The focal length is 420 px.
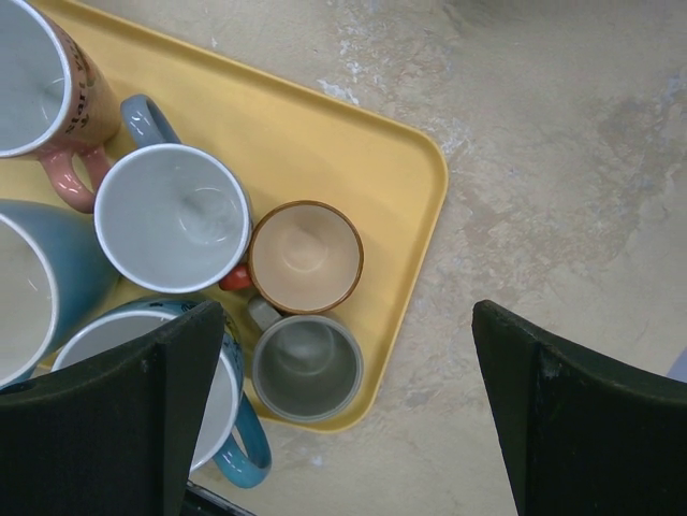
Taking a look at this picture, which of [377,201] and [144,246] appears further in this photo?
[377,201]

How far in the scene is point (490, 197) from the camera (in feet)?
1.006

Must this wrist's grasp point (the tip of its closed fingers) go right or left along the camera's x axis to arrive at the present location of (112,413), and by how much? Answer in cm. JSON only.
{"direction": "left", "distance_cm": 4.5}

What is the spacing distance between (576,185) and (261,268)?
241 mm

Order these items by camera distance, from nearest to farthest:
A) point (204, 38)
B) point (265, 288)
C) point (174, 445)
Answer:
point (174, 445), point (265, 288), point (204, 38)

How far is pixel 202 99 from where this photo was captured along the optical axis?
26.7cm

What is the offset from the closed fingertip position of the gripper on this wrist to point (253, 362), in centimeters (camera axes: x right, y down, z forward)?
(-5.5, 4.1, 9.4)

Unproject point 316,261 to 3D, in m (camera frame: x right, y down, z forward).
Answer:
(-0.023, -0.001, 0.286)

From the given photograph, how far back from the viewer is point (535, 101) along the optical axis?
301mm

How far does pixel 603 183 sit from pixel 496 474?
24.7 cm

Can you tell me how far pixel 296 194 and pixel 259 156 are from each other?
1.36 inches

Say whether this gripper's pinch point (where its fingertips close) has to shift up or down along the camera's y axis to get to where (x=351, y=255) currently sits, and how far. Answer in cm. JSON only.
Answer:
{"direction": "up", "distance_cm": 2.1}

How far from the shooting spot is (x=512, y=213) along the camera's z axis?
1.021 feet

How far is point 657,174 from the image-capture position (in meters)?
0.323

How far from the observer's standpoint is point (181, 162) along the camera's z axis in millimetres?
203

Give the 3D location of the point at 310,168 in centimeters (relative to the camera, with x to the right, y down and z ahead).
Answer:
(-2.7, -6.4, 28.3)

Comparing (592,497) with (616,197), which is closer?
(592,497)

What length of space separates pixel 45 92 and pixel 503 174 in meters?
0.300

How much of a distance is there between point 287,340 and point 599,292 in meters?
0.246

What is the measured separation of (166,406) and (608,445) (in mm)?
96

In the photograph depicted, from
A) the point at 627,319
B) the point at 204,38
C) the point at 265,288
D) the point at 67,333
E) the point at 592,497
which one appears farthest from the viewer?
the point at 627,319

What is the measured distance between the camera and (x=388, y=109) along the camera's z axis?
0.287m

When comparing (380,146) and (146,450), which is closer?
(146,450)

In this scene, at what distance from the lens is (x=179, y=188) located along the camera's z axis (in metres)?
0.240

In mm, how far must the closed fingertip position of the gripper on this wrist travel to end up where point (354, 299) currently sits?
152

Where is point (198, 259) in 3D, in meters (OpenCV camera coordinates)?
(-0.087, -0.002, 0.240)

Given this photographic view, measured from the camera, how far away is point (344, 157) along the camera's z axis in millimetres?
285
